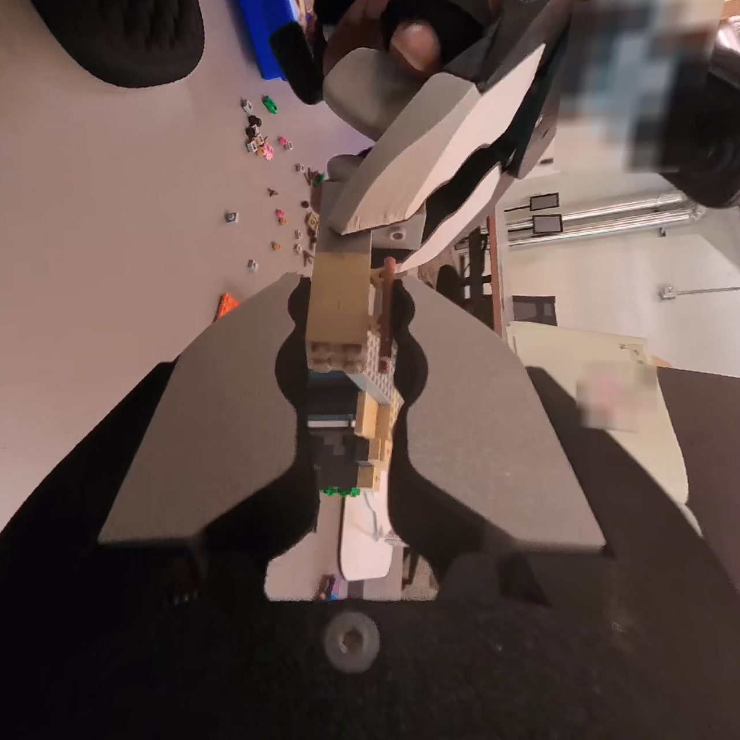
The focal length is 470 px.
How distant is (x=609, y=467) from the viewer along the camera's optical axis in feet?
0.25

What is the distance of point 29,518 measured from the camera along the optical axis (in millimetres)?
67

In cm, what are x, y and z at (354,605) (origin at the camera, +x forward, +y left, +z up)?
(5.6, 0.2, -2.6)

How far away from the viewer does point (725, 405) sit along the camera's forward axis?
57.6cm

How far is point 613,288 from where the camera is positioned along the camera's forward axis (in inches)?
191.37

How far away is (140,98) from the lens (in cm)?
26.0

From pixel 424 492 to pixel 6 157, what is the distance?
237 mm

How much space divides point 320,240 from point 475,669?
0.11m

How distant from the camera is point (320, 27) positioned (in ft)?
0.65

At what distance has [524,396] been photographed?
89 millimetres

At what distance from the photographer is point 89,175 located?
9.08 inches

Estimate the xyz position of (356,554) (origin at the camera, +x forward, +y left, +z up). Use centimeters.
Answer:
(53.6, 1.7, -19.2)

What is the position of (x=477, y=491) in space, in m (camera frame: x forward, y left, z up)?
(0.073, -0.016, -0.017)

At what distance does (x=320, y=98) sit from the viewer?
0.24m

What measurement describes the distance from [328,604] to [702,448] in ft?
2.05

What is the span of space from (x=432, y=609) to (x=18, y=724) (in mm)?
41

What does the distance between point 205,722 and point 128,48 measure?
30.3 centimetres
